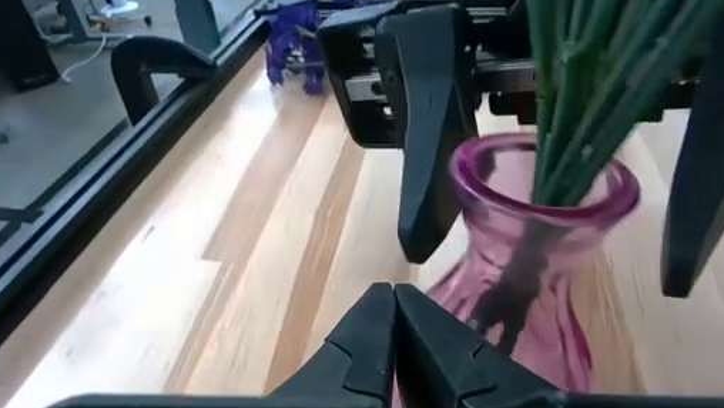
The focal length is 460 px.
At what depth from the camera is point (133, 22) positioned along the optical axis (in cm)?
329.3

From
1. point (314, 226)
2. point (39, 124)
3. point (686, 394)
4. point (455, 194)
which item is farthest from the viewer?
point (39, 124)

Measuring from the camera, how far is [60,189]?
6.003 ft

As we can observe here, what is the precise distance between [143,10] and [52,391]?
12.669 ft

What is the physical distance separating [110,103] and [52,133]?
13.12 inches

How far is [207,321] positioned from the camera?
21.2cm

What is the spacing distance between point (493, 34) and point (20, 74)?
10.454ft

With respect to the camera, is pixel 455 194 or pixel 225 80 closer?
pixel 455 194

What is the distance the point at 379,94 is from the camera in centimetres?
18.8

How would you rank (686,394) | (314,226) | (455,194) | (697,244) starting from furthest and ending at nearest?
(314,226), (686,394), (455,194), (697,244)

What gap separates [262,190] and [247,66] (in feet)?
0.693

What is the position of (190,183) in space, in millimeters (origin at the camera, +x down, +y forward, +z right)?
(-14, 303, -113)

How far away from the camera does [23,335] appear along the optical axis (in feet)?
0.686

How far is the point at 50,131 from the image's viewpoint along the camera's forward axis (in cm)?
220.9

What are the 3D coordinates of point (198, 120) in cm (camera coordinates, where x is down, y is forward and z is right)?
(-6.7, 37.4, -13.2)

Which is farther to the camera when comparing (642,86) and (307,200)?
(307,200)

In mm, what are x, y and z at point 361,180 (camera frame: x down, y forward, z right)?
(-15, 296, -1)

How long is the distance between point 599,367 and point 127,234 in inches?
9.83

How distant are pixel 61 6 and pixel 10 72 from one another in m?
0.717

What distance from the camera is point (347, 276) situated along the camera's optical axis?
0.760 feet

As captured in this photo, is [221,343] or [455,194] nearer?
[455,194]

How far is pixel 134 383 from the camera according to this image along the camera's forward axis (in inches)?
7.37

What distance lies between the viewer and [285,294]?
0.223m
